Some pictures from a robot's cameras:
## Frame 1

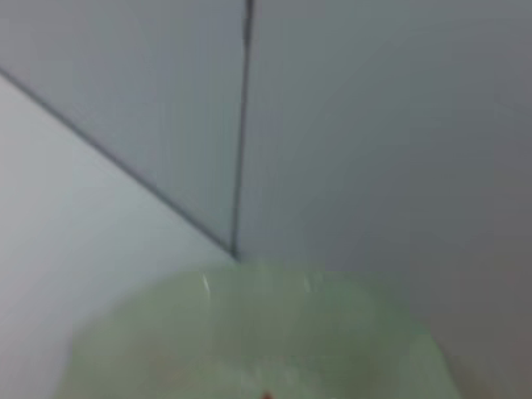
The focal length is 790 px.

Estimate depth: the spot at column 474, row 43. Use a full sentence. The estimated depth of the spot at column 474, row 43 from the camera is 35.1 cm.
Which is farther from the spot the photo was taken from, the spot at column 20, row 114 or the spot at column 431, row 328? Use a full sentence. Between the spot at column 431, row 328 and the spot at column 20, row 114, the one that lies farther from the camera is the spot at column 20, row 114.
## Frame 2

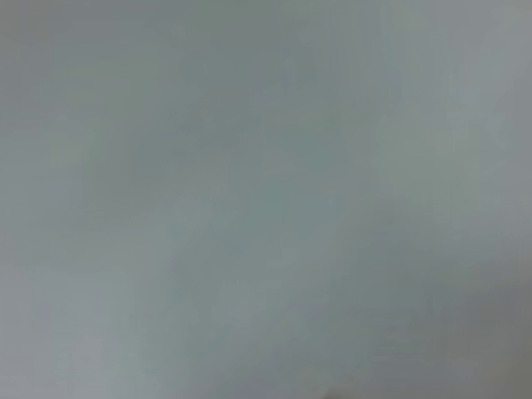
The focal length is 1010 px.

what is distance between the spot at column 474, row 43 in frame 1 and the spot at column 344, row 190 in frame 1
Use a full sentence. The Euclidean distance from the spot at column 474, row 43 in frame 1 to the spot at column 344, row 190 in frame 1 measures 13.4 cm.
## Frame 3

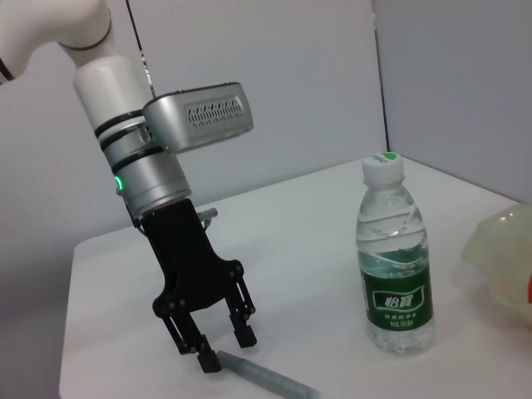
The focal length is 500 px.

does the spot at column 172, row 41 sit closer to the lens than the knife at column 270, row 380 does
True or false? False.
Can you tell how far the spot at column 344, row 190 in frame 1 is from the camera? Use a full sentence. The z-distance from the camera to the spot at column 344, row 190 in frame 1 is 45.8 cm.
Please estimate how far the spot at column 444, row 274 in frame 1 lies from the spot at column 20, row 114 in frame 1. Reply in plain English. Straight-line distance, the spot at column 444, row 274 in frame 1 to the spot at column 20, row 114 in frame 1: 40.2 cm.
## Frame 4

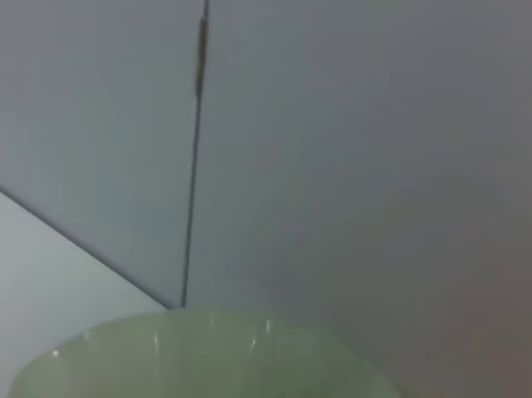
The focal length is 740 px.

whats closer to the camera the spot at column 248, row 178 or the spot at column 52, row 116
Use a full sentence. In the depth comparison of the spot at column 248, row 178 and the spot at column 52, row 116, the closer one is the spot at column 248, row 178.
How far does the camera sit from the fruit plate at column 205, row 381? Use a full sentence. Along the camera's viewing axis, the fruit plate at column 205, row 381 is 43.1 cm out.
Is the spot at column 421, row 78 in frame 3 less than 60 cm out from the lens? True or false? False.
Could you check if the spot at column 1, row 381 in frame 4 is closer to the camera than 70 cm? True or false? True.
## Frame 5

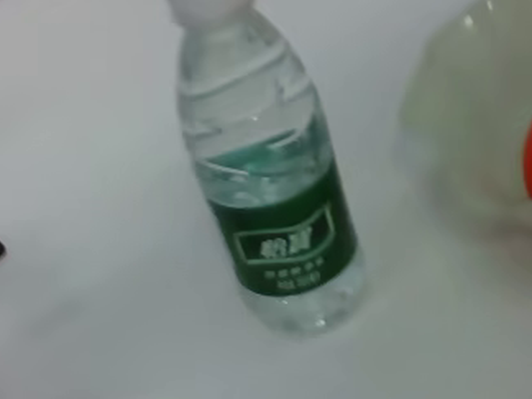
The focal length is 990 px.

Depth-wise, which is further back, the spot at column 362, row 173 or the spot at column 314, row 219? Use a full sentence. Between the spot at column 362, row 173 and the spot at column 314, row 219, the more distant from the lens is the spot at column 362, row 173.
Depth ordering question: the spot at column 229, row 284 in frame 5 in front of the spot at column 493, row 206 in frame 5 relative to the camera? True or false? False.
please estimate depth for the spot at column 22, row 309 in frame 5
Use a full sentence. The spot at column 22, row 309 in frame 5 appears at a camera distance of 52.8 cm.
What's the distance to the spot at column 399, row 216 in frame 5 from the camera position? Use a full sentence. The image puts the spot at column 399, row 216 in frame 5 at a depth of 50.7 cm.
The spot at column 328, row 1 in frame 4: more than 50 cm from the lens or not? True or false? False.
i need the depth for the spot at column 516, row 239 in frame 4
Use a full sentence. The distance from the camera to the spot at column 516, row 239 in frame 4 comes out to 33.5 cm.
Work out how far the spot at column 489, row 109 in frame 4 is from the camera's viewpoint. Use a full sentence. From the lens, the spot at column 489, row 109 in frame 4 is about 32.6 cm away.
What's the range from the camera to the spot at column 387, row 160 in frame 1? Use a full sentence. The distance between the lens and the spot at column 387, row 160 in frame 1 is 42.2 cm.
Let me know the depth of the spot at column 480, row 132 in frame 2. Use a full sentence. From the lens, the spot at column 480, row 132 in frame 2 is about 21.8 cm away.
